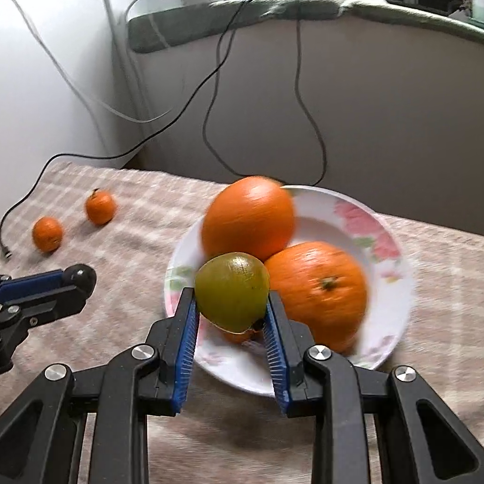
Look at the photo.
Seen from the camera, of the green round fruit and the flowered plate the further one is the flowered plate.
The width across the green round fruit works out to 0.029 meters.
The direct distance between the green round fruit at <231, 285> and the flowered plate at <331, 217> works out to 0.160 meters.
